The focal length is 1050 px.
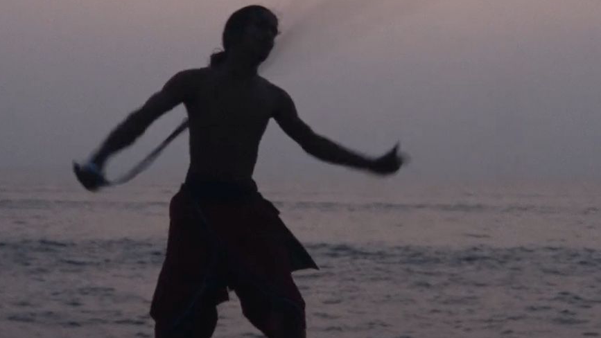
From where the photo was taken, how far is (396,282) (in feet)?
61.0

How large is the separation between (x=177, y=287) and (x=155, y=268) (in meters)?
16.6

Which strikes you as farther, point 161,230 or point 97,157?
point 161,230

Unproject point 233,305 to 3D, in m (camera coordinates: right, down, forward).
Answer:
(-0.83, 1.71, 13.08)

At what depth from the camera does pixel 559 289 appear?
58.5 ft

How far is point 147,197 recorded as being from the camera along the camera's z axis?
39.2m

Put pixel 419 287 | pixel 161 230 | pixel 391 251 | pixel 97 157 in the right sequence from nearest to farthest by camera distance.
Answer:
pixel 97 157 < pixel 419 287 < pixel 391 251 < pixel 161 230

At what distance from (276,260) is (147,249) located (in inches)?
762

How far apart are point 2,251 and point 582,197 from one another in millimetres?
28614

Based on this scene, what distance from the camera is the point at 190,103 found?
4589 mm

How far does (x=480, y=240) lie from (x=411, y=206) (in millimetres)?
9718

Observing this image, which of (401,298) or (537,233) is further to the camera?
(537,233)

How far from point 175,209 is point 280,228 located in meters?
0.48

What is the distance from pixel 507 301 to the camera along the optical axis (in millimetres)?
16586

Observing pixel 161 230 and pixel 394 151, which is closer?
pixel 394 151

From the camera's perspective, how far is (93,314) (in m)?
13.9

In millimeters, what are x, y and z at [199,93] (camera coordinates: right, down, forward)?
(-441, -328, 4566)

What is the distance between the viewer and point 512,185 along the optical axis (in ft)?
178

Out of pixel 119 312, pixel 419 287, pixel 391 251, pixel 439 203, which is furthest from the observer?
pixel 439 203

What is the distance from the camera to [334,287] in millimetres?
17470

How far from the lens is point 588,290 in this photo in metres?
17.9

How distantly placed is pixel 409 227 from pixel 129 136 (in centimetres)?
2469

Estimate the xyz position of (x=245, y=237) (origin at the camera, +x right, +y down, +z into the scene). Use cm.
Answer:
(-24, 30, 456)
